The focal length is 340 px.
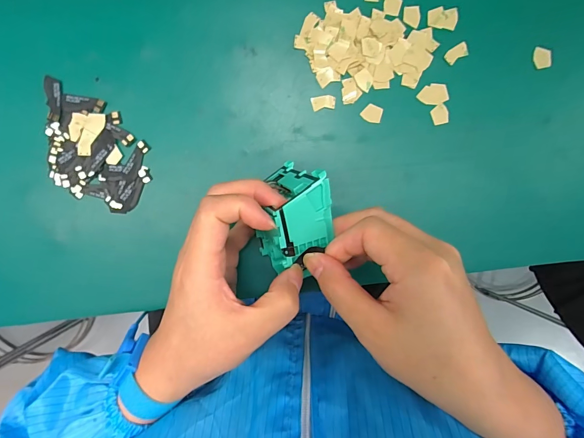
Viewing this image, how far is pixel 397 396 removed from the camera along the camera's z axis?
0.738 ft

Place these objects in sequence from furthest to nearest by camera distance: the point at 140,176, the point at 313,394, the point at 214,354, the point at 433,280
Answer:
the point at 140,176 → the point at 313,394 → the point at 214,354 → the point at 433,280

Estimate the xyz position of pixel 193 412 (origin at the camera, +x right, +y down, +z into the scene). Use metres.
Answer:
(-0.066, 0.129, 0.229)

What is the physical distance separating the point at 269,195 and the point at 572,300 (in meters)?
0.55

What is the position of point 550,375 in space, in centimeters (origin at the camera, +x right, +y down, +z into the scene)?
(18.2, 11.0, 24.0)

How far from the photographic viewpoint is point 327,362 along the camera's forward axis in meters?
0.25

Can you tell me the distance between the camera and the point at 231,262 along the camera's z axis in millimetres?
266

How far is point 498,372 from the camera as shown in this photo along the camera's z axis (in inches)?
7.66

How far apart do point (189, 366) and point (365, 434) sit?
116 millimetres

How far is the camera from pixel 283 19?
28.3 cm

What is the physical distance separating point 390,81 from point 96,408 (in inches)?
13.23

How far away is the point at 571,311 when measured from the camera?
0.53m

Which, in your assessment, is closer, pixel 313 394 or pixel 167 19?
pixel 313 394

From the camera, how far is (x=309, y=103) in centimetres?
29.0

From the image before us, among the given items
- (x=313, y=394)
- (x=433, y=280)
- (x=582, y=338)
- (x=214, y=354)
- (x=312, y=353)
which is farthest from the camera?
(x=582, y=338)

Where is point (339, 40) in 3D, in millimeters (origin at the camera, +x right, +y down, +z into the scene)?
(39, -147, 281)

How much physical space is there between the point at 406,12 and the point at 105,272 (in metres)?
0.34

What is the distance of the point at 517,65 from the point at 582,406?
26.3 centimetres

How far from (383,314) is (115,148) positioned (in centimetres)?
24.8

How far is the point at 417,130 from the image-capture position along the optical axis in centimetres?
29.5

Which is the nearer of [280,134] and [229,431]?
[229,431]

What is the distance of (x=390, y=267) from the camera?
7.30 inches

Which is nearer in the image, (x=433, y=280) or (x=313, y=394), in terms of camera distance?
(x=433, y=280)
